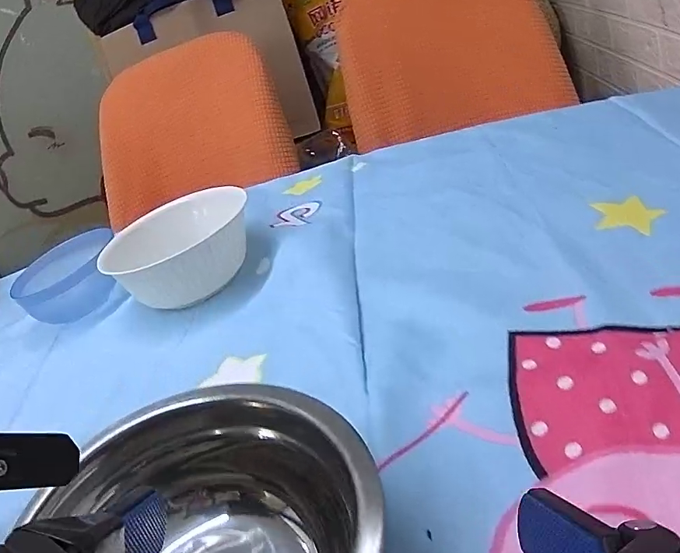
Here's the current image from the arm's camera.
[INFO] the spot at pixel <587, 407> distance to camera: 20.7 centimeters.
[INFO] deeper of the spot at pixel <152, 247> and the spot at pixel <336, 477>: The spot at pixel <152, 247>.
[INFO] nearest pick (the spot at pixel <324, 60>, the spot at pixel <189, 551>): The spot at pixel <189, 551>.
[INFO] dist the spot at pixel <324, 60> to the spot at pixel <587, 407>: 115.5 centimeters.
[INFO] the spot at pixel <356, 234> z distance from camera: 39.8 centimeters.
